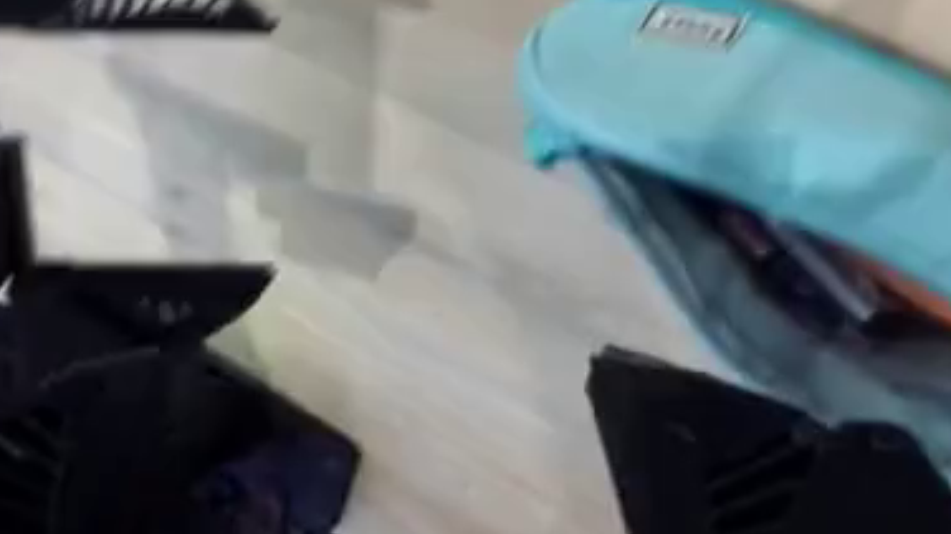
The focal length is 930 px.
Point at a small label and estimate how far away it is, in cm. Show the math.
Position in the image: (691, 26)
Edge pixels: (645, 18), (739, 34)
Apparent size = √((739 - 645)² + (34 - 18)²) = 95 px
True size ≈ 3.3 cm
Distance = focal length · true size / apparent size = 930 · 3.3 / 95 = 32.3 cm
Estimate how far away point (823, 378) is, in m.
0.326
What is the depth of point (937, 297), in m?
0.313
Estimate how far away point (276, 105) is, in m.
0.495
